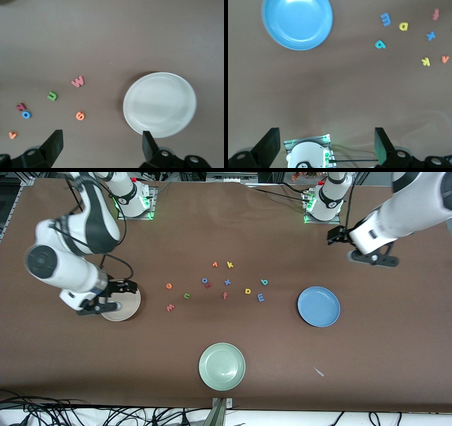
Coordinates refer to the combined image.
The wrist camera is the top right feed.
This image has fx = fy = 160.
Shift the hand to face the blue plate at (297, 13): how much over and up or down? Answer: That's 11.2 cm left and 20.3 cm up.
What is the depth gap between the gripper fingertips and the blue plate at (297, 13), along the approach direction only? Answer: About 33.5 cm, forward only.
